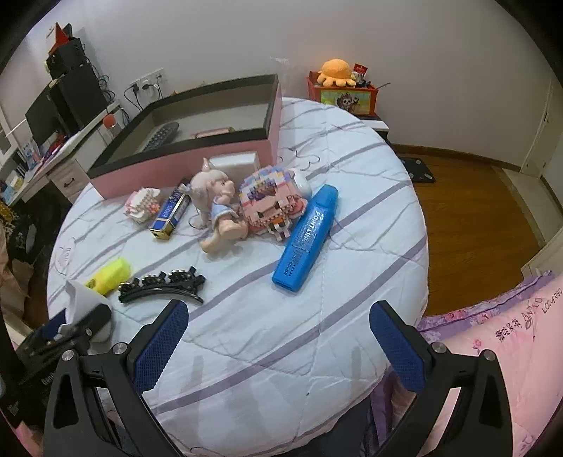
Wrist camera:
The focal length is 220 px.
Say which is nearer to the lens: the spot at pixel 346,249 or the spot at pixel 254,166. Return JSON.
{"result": "spot at pixel 346,249"}
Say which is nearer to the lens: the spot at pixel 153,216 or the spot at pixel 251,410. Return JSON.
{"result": "spot at pixel 251,410"}
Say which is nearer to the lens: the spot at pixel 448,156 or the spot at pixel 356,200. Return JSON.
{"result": "spot at pixel 356,200"}
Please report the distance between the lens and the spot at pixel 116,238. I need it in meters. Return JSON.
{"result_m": 0.212}
